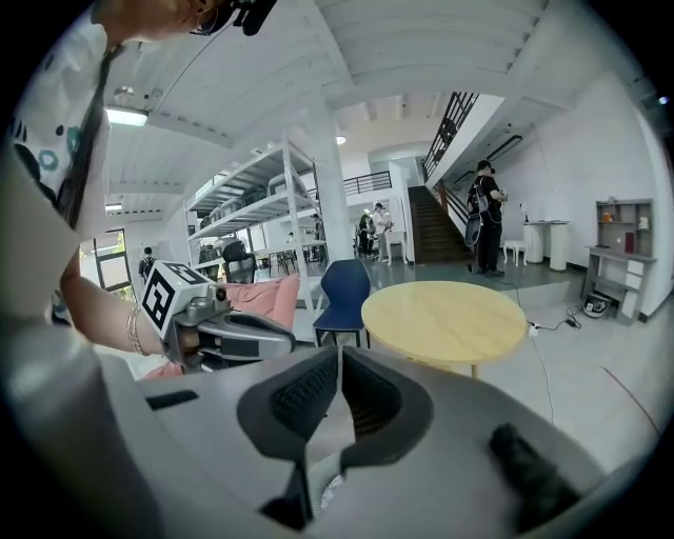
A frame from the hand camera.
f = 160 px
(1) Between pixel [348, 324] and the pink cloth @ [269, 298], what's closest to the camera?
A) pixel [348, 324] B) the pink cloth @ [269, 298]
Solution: B
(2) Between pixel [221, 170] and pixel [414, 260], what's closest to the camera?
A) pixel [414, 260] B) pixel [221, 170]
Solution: B
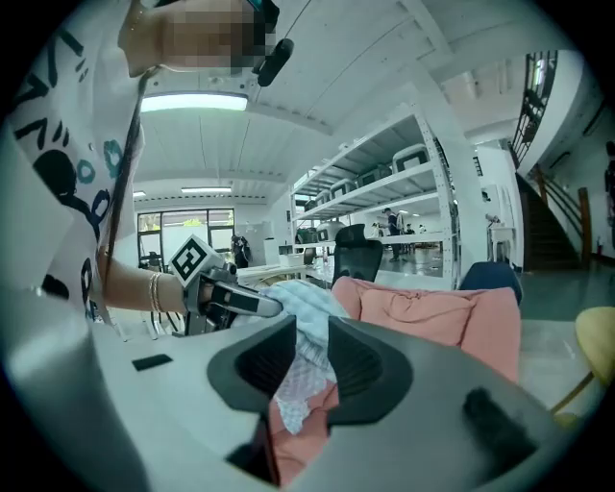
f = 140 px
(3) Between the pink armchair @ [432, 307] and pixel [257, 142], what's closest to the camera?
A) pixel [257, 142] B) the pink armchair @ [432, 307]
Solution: B
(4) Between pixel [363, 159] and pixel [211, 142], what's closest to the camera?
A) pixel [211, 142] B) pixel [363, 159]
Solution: B
